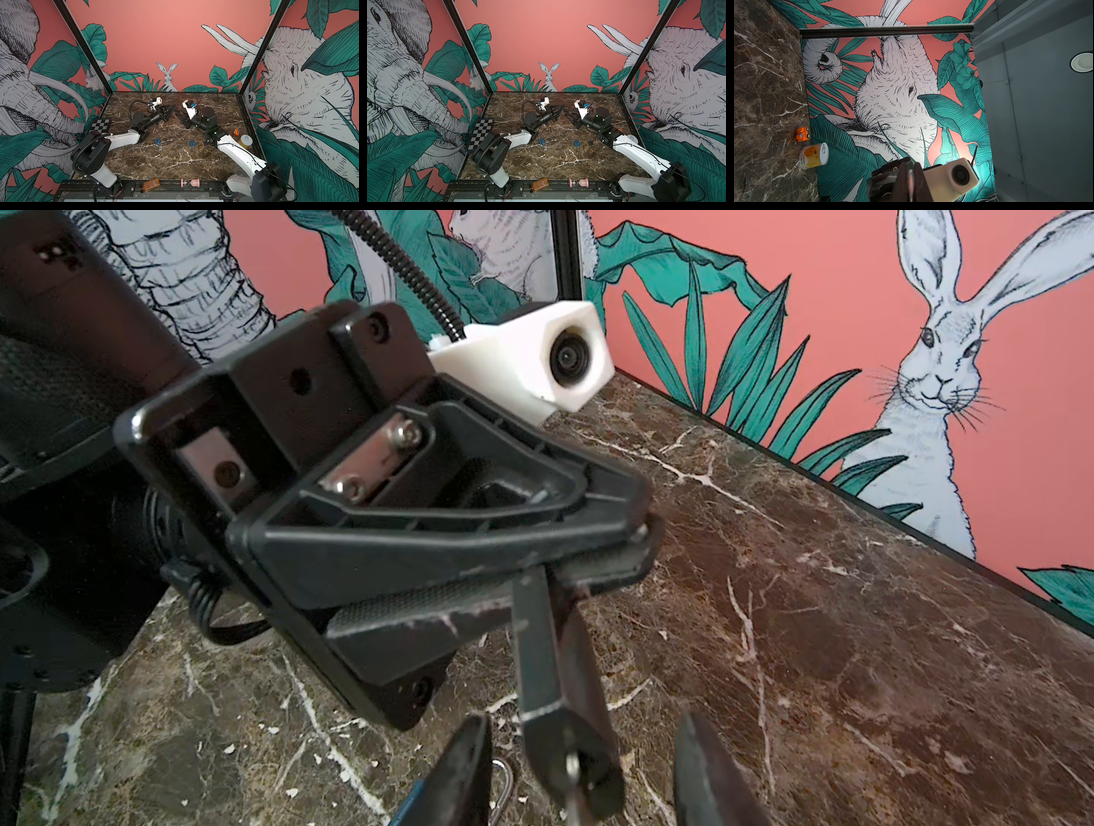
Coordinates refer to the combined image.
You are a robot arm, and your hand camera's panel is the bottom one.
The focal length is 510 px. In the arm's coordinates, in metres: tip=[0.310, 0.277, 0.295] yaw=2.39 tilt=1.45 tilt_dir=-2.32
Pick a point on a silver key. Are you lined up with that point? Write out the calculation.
Silver key: pixel (578, 823)
Spot straight below the gripper: (571, 741)
Gap right in the image ≈ 0.001 m
Gap up in the image ≈ -0.014 m
Image right, in the arm's axes = (cos(yaw), sin(yaw)) = (cos(2.39), sin(2.39)) = (-0.731, 0.683)
Image up, in the arm's axes = (-sin(yaw), cos(yaw)) = (-0.683, -0.731)
Move = gap right · image right + gap up · image up = 0.001 · (-0.731, 0.683) + (-0.014) · (-0.683, -0.731) = (0.009, 0.011) m
Goal = tip + move = (0.310, 0.277) + (0.009, 0.011) = (0.319, 0.288) m
Length of the move = √(0.009² + 0.011²) = 0.014 m
Lined up (within 0.02 m)? 0.014 < 0.02, so yes
